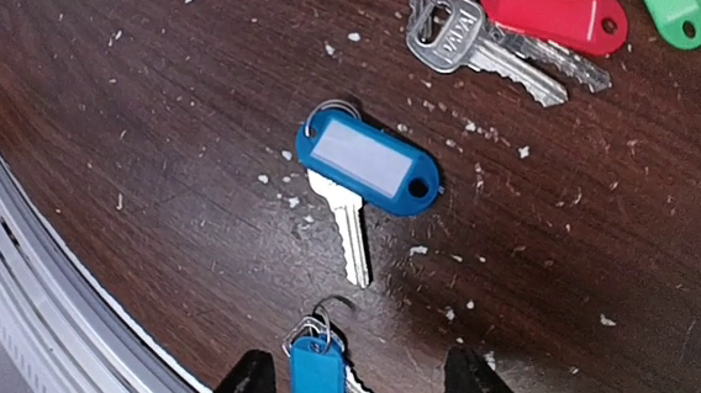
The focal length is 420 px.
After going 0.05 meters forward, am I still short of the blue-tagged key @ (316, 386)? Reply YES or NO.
NO.
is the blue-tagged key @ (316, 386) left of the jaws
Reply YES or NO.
YES.
